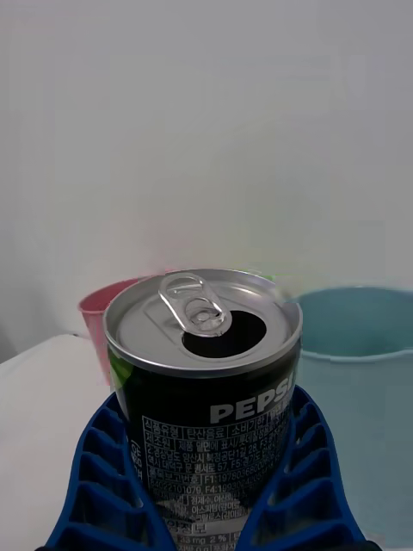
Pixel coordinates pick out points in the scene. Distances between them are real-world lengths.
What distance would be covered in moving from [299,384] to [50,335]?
107.0cm

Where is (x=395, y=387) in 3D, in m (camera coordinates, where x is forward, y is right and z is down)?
(0.274, 0.157, 0.090)

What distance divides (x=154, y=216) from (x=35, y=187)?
435 millimetres

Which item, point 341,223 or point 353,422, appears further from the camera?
point 341,223

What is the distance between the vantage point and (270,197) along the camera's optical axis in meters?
0.498

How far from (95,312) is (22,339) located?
3.499 feet

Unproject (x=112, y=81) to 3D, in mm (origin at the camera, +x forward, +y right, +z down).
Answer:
(599, -162, -352)

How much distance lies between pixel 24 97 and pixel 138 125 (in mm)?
373

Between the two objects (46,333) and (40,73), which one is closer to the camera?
(40,73)

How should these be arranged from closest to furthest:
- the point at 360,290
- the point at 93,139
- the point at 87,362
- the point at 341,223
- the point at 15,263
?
the point at 360,290, the point at 341,223, the point at 93,139, the point at 87,362, the point at 15,263

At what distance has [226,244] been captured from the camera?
0.576m

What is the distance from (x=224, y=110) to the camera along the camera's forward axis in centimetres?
49.4

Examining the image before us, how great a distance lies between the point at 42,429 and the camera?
62.8cm

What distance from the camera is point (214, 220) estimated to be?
574 millimetres

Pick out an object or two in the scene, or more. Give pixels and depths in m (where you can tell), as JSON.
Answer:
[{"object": "can", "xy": [206, 379]}, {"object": "light blue bin", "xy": [361, 405], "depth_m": 0.285}, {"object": "pink bin", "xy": [103, 323]}]

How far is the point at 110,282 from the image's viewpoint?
826 mm

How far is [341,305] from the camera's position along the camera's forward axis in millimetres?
414

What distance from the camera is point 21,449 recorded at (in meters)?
0.582
